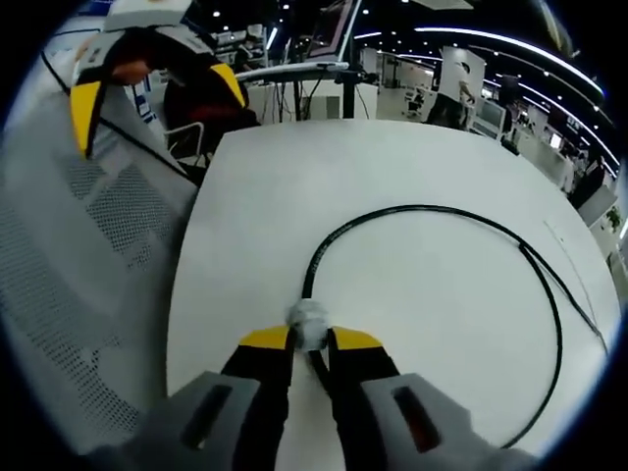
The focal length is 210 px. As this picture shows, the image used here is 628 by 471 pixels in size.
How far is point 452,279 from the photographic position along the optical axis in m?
0.145

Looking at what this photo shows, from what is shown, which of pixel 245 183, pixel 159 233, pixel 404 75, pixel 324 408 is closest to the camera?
pixel 324 408

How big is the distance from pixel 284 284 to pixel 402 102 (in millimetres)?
5066

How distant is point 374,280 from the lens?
5.89 inches

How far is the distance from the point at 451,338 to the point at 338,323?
0.087m

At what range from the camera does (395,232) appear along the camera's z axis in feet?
0.607

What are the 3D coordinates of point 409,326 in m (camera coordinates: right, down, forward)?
(0.066, 0.063, 0.122)

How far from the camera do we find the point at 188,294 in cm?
13.8

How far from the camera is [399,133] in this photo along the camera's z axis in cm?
39.5

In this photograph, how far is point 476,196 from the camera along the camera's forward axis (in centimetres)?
23.4

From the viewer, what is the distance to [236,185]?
244 millimetres

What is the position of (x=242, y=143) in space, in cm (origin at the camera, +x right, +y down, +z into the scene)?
(-13.6, -17.5, 35.1)

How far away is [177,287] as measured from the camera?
141 millimetres

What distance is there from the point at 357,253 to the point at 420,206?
0.333ft

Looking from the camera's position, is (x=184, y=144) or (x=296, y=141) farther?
(x=184, y=144)

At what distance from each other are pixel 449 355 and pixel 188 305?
19.6 centimetres

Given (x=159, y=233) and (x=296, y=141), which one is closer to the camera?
(x=159, y=233)

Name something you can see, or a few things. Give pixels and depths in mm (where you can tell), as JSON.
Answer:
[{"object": "gland", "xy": [306, 318], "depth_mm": 113}, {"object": "cable", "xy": [412, 208]}]
